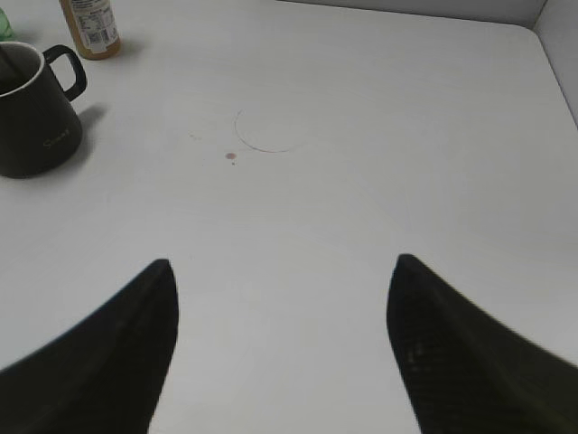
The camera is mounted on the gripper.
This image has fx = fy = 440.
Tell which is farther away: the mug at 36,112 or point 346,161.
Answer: Point 346,161, by depth.
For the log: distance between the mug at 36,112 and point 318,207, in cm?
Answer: I get 24.9 centimeters.
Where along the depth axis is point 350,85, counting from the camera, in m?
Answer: The depth is 0.515 meters.
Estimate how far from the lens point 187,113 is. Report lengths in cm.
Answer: 47.1 centimeters.
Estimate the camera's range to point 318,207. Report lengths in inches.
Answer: I'd say 15.8 inches.
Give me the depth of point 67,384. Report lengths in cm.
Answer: Maybe 6.6 centimeters.
